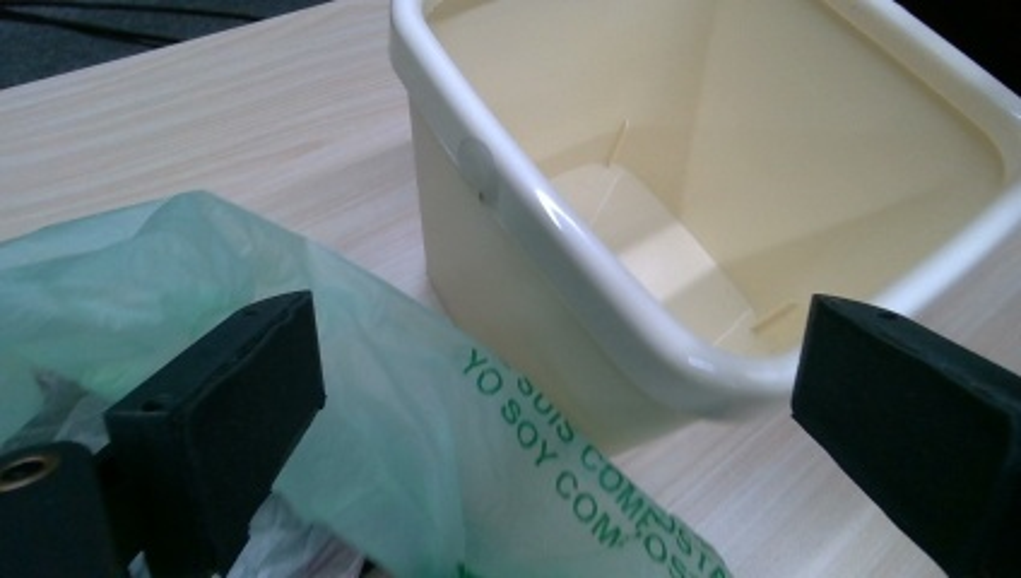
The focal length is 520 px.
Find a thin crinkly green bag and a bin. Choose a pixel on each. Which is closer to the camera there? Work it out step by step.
Thin crinkly green bag: at (449, 473), depth ≈ 13.7 cm
Bin: at (699, 160), depth ≈ 27.1 cm
Compare the depths: 13.7 < 27.1
Closer to the camera: thin crinkly green bag
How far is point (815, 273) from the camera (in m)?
0.235
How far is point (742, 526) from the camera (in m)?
0.236
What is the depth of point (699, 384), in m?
0.112
